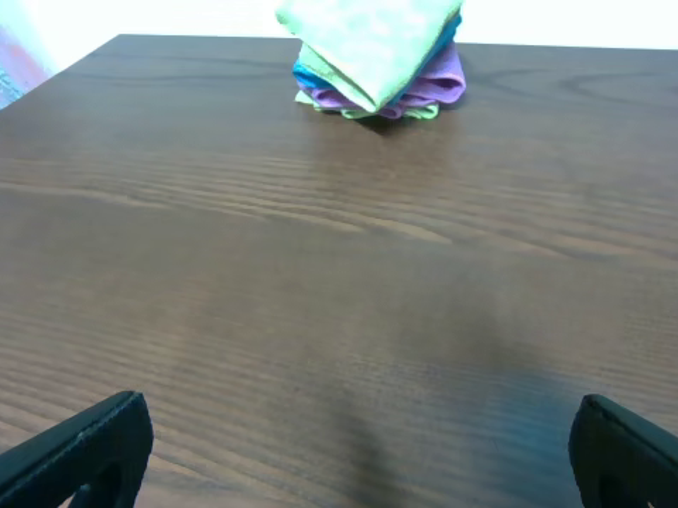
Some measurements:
point column 262, row 483 observed depth = 0.218 meters.
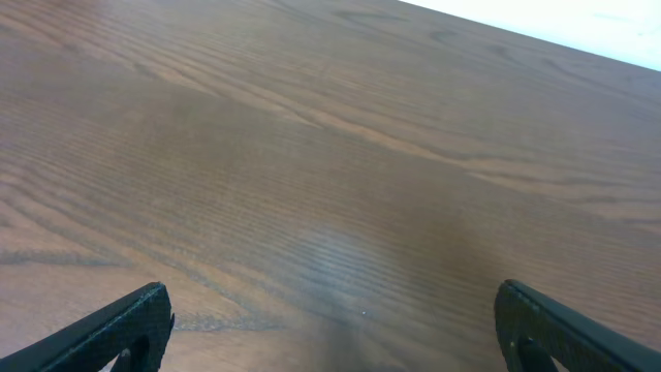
point column 489, row 81 observed depth = 0.420 meters.
